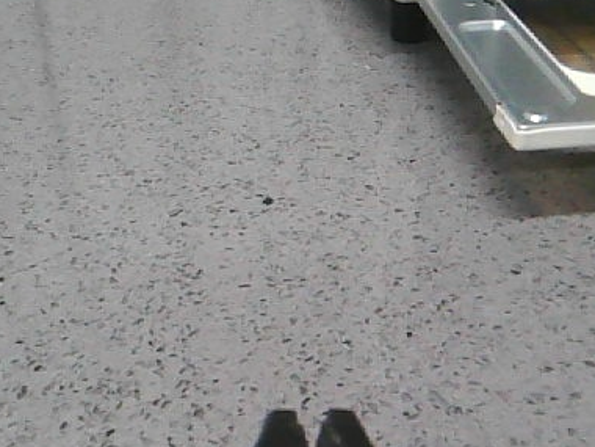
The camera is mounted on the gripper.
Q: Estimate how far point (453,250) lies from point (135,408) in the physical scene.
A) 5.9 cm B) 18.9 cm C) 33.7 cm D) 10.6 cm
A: D)
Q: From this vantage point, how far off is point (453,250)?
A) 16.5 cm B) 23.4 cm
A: B)
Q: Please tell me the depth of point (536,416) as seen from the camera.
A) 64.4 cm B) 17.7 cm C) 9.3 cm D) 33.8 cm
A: B)
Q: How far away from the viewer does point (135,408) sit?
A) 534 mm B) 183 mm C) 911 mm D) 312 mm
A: B)
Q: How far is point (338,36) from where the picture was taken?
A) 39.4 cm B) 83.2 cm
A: A)
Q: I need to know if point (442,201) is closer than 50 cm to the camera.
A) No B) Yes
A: B)
